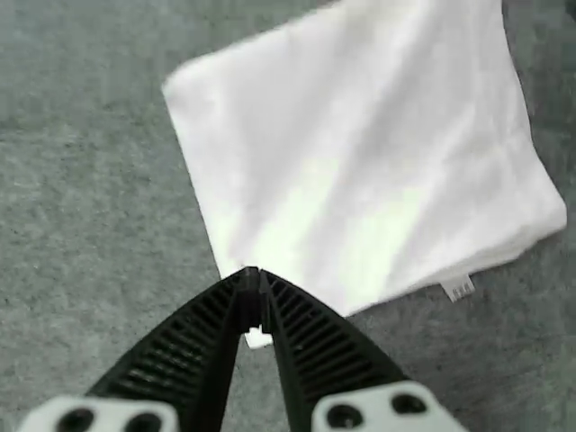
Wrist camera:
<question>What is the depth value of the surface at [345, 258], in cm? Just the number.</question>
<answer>21.5</answer>
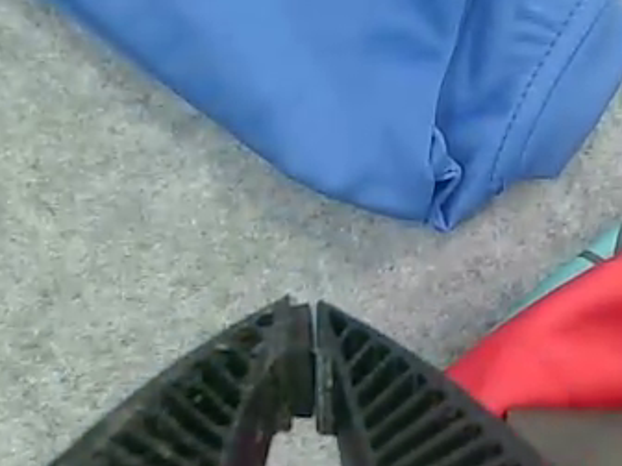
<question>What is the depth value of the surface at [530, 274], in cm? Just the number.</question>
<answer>26.1</answer>
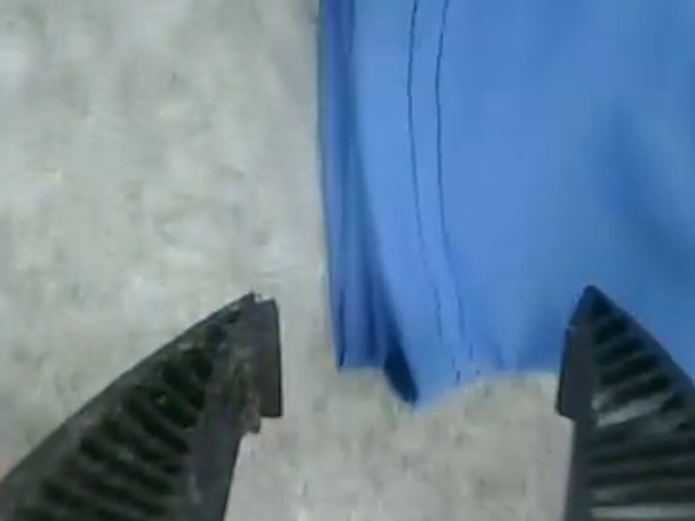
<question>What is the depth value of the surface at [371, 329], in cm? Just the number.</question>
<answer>18.8</answer>
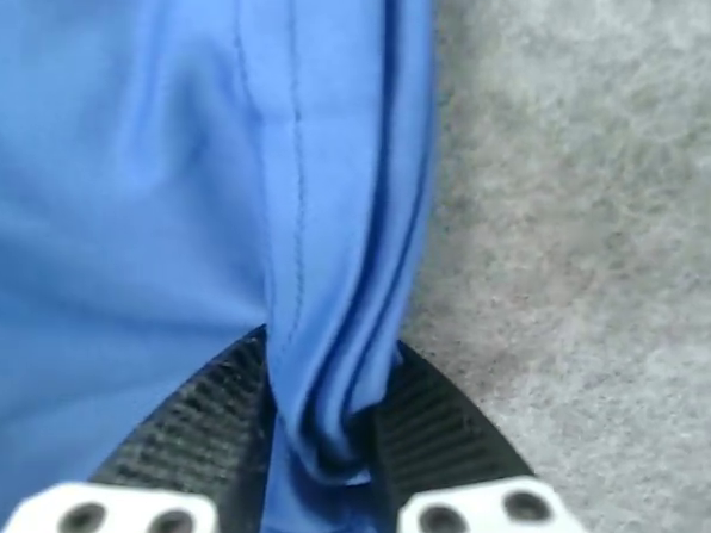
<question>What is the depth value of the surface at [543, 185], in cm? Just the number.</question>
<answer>10.0</answer>
